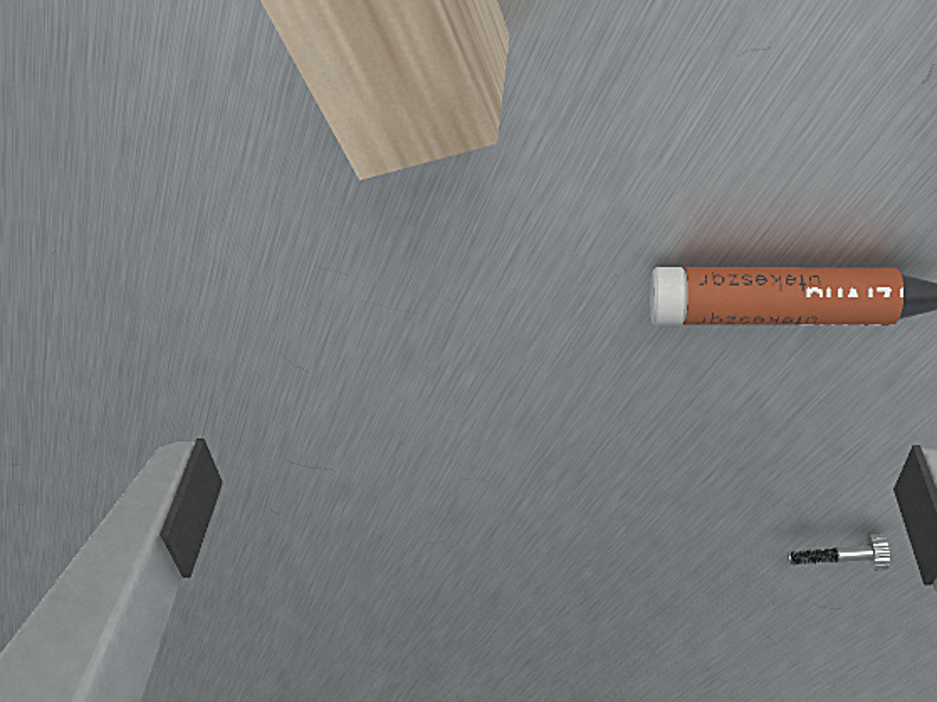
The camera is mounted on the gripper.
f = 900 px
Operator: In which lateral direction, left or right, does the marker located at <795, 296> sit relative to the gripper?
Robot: right
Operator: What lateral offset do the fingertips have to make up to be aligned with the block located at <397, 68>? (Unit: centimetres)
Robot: 3.1 left
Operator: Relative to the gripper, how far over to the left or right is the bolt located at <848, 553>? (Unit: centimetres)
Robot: 11.6 right
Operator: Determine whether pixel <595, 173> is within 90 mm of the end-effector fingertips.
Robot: no
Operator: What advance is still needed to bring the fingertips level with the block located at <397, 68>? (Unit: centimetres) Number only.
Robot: 8.2
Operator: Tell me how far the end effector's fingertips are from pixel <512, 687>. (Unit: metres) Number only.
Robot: 0.382
